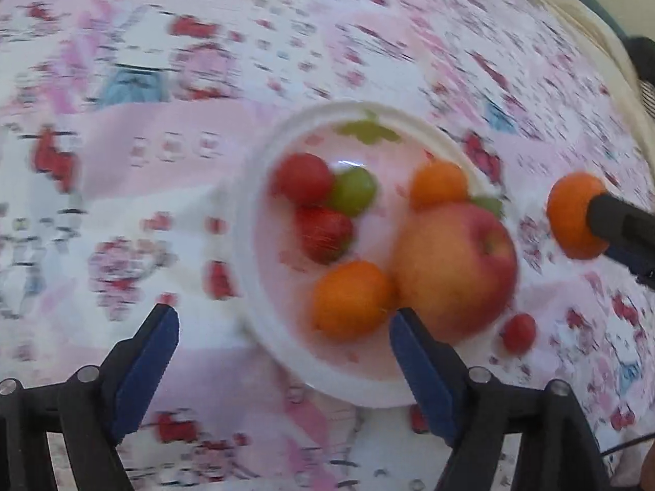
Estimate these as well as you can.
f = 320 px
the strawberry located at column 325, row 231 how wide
My estimate is 3.1 centimetres.
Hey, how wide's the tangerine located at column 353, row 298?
Probably around 4.6 centimetres.
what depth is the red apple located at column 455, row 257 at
Roughly 13.3 centimetres from the viewpoint.
